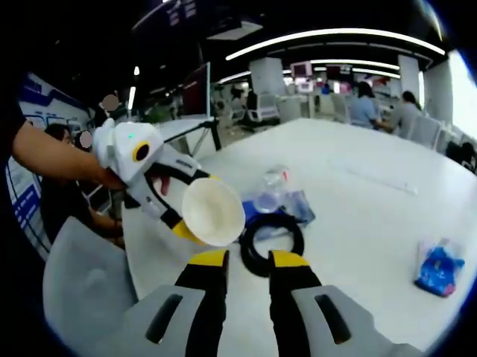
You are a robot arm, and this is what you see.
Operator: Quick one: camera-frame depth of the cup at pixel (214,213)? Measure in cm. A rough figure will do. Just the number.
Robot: 18
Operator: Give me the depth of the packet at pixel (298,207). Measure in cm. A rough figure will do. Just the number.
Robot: 28
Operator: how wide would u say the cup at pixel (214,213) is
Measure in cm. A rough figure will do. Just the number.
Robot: 8
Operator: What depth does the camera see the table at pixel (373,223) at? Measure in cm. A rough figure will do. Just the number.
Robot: 22
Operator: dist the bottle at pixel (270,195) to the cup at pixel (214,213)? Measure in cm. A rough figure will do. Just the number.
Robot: 13
